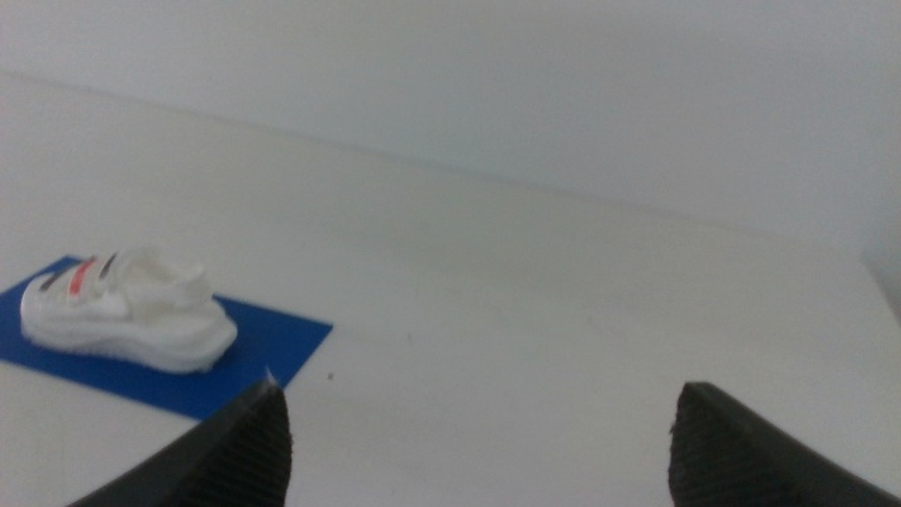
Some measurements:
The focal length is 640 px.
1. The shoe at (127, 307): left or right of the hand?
left
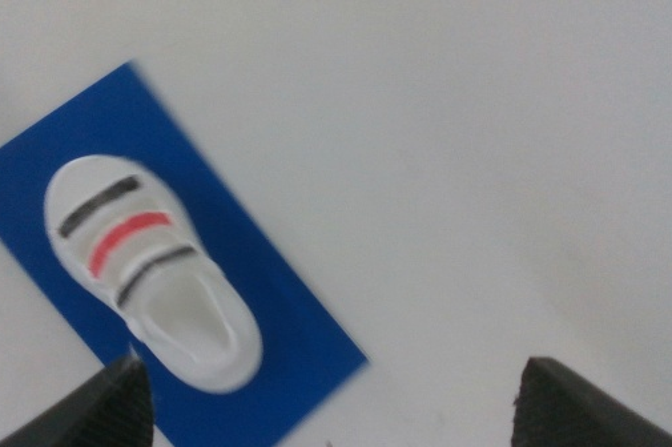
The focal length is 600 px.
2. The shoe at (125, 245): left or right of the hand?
left
